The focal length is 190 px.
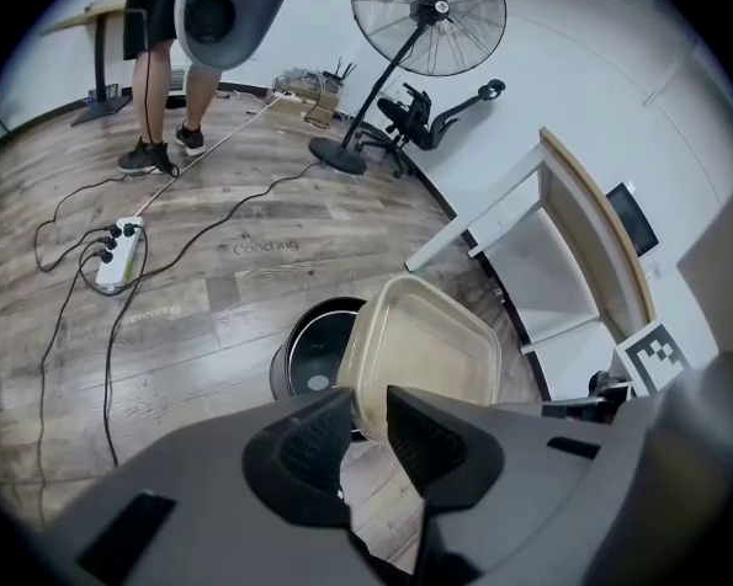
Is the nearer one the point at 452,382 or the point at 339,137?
the point at 452,382

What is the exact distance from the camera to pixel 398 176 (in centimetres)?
149.2

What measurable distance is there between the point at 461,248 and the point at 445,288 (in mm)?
677

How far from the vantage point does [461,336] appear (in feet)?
0.561

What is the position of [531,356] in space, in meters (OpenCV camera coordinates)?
(1.485, 0.565, 1.319)

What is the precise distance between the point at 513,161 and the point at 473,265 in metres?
0.981

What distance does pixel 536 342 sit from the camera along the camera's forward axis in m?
1.207

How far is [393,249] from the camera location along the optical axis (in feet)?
3.043

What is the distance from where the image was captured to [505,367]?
1.054 meters

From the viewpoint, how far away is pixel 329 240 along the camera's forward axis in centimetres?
73.0

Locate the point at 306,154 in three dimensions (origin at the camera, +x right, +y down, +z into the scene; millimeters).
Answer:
(-363, -836, 962)

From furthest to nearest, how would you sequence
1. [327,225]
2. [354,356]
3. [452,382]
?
[327,225], [452,382], [354,356]

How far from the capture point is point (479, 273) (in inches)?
57.26

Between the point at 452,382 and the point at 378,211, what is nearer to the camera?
the point at 452,382

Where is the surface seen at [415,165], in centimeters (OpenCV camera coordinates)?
(54.0, -141.3, 182.3)

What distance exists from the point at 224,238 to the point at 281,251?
0.192m

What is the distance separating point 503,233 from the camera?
1304 mm

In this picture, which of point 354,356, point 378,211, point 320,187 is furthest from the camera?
point 378,211

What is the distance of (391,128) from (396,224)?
111.1 cm

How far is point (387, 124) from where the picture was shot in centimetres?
188.6

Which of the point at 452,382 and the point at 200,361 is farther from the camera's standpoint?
the point at 200,361

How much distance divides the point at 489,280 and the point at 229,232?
1811 millimetres

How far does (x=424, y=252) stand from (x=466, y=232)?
1111 mm
